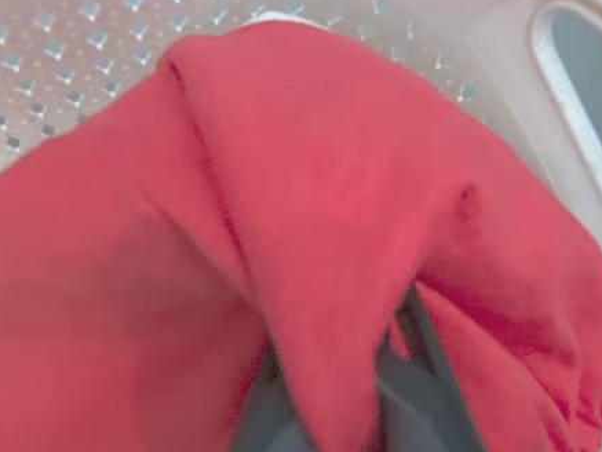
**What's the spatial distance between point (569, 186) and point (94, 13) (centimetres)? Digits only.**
14

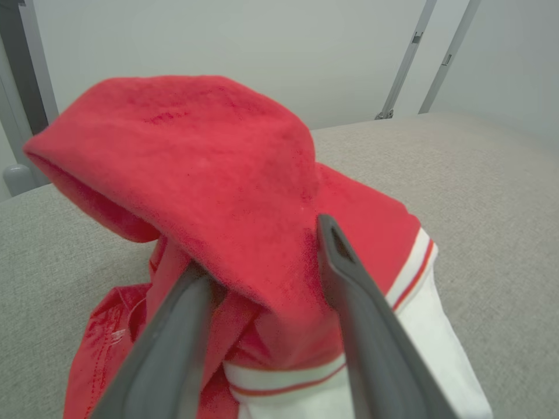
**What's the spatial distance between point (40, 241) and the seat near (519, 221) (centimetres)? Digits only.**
47

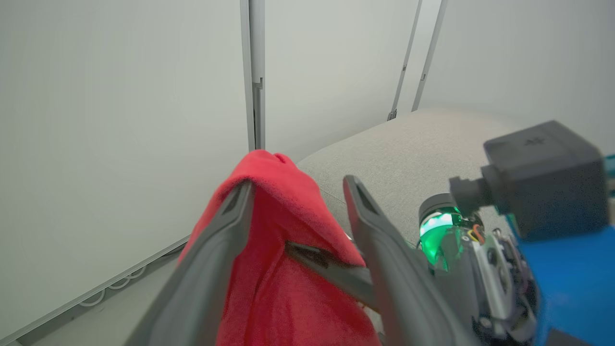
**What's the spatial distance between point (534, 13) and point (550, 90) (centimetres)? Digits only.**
32

